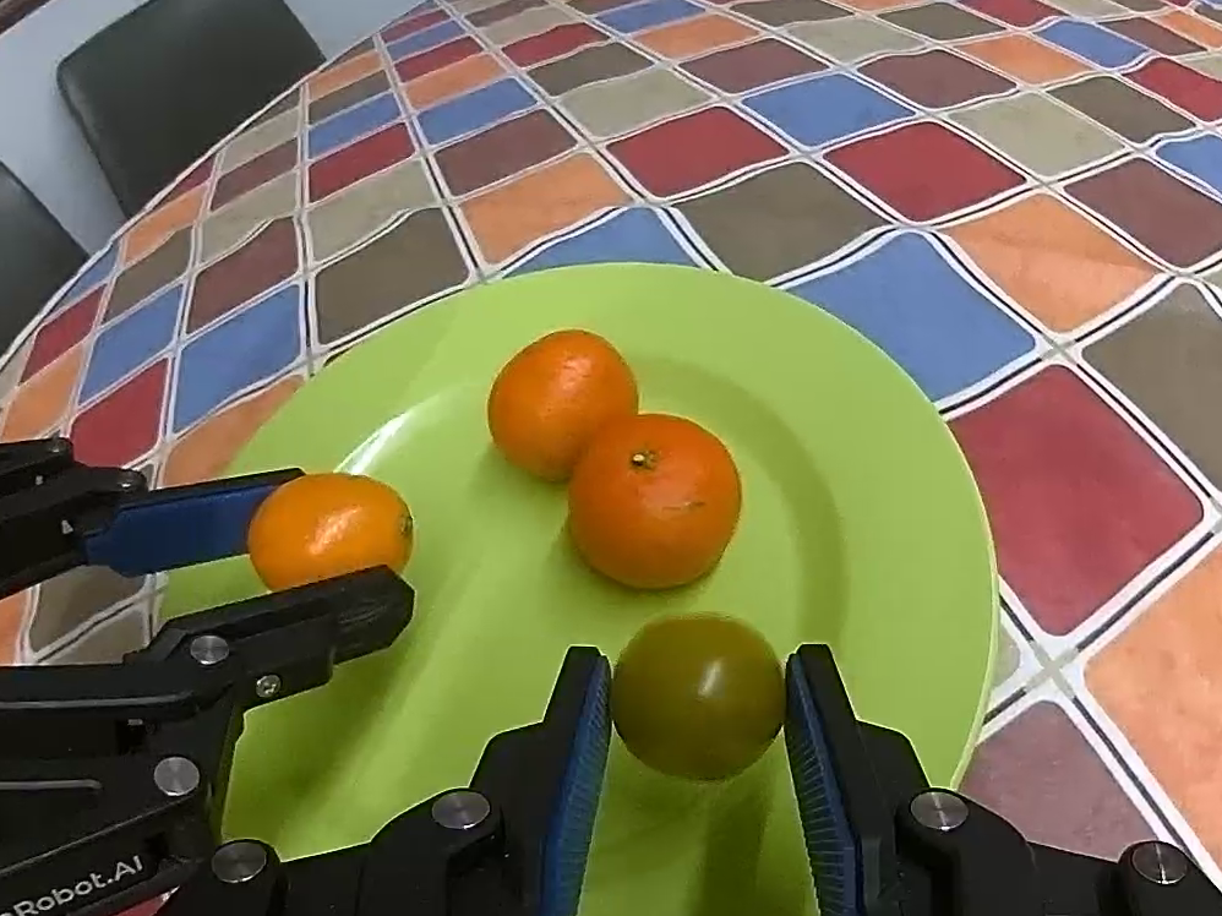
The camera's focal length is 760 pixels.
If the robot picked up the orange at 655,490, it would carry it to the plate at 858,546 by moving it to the right in the frame.
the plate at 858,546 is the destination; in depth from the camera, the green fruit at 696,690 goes farther
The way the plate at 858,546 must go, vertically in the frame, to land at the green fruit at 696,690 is down.
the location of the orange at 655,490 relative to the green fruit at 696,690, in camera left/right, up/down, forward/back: 0.009 metres to the left, 0.027 metres up and 0.058 metres forward
